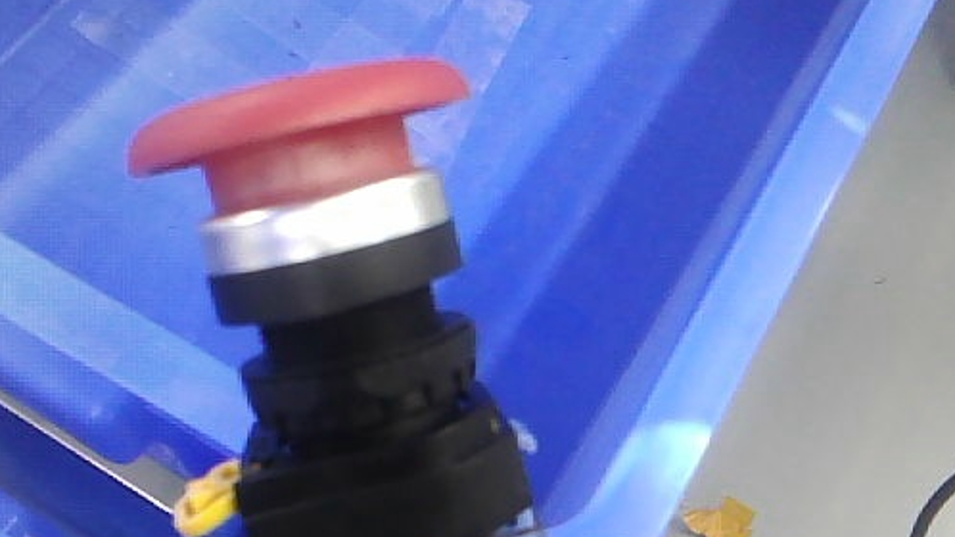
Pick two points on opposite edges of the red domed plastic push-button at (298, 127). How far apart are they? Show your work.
Physical size ≈ 1.2 cm
Edges: (287, 78), (315, 198)
Apparent size = √((315 - 287)² + (198 - 78)²) = 123 px
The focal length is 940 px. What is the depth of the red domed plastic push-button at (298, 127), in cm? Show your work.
Distance from the camera = focal length × physical size / apparent size = 940 × 1.2 / 123 = 9.2 cm
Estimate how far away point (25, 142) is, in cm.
39.5
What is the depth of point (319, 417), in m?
0.105
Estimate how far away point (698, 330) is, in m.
0.208
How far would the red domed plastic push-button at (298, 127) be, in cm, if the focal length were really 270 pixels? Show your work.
Distance from the camera = focal length × physical size / apparent size = 270 × 1.2 / 123 = 2.6 cm
